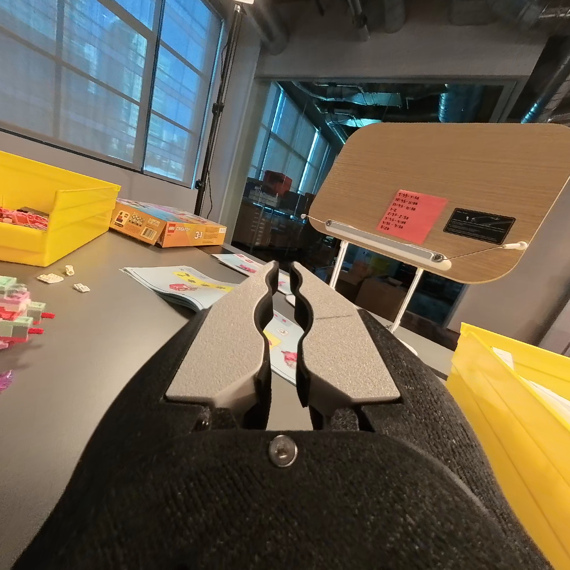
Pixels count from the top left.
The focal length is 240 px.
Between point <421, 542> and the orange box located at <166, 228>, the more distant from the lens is the orange box located at <166, 228>.
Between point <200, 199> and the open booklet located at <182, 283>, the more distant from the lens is point <200, 199>.
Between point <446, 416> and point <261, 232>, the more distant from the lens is point <261, 232>.
